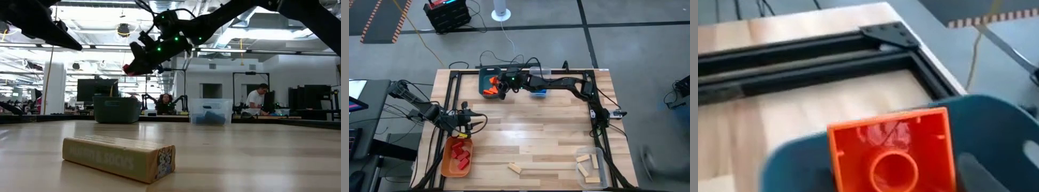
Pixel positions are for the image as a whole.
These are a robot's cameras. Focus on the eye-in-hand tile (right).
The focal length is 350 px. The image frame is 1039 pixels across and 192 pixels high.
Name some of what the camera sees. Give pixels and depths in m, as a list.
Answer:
- orange block [893,173]: 0.095 m

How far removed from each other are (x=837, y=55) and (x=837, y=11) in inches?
5.06

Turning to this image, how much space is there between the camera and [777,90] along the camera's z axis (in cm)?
39.4

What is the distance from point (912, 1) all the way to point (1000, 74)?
2.915 ft

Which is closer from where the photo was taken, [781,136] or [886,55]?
[781,136]

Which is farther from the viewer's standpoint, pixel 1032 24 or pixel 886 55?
pixel 1032 24

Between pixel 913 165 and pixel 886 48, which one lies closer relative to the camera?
pixel 913 165

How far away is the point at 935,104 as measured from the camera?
27.7 cm

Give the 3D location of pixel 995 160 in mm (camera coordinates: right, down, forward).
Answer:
(106, 55, 302)

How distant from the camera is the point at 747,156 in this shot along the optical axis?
31.8 centimetres

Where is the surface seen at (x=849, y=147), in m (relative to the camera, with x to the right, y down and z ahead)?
(-0.005, 0.014, 0.092)

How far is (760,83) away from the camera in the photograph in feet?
1.258

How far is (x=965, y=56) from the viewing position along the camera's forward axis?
2058mm

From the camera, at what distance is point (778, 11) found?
7.557 ft

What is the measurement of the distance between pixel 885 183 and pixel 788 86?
32.0 cm

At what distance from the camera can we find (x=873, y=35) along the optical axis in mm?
454

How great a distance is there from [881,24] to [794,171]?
0.299m

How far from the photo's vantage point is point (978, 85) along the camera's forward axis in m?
1.895
